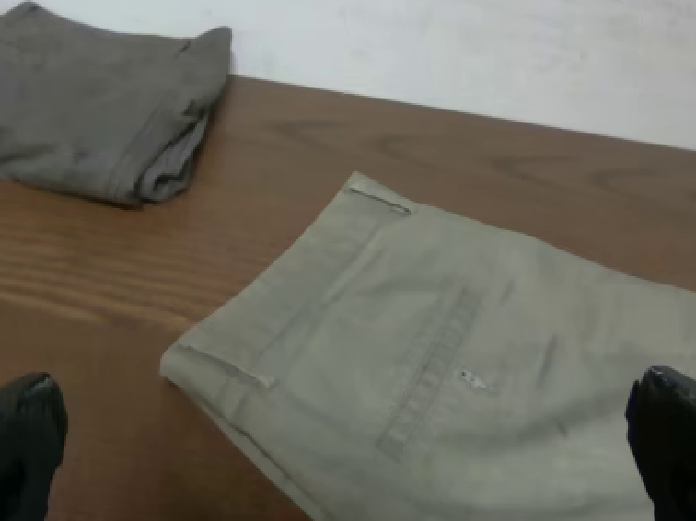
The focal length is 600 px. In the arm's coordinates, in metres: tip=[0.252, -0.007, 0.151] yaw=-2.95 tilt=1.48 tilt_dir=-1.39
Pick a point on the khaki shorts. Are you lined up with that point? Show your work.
Khaki shorts: pixel (415, 367)
Where the gripper would land if it went straight down: below the image
Offset right in the image ≈ 0.067 m
Offset up in the image ≈ 0.158 m
Image right, in the arm's axes = (cos(yaw), sin(yaw)) = (cos(-2.95), sin(-2.95)) = (-0.982, -0.190)
Image up, in the arm's axes = (-sin(yaw), cos(yaw)) = (0.190, -0.982)
Move = offset right * image right + offset up * image up = 0.067 * (-0.982, -0.190) + 0.158 * (0.190, -0.982) = (-0.036, -0.168) m
Target = tip + move = (0.252, -0.007) + (-0.036, -0.168) = (0.216, -0.175) m
Length of the move = sqrt((-0.036)^2 + (-0.168)^2) = 0.172 m
Lined up (within 0.02 m)? 0.172 >= 0.02, so no
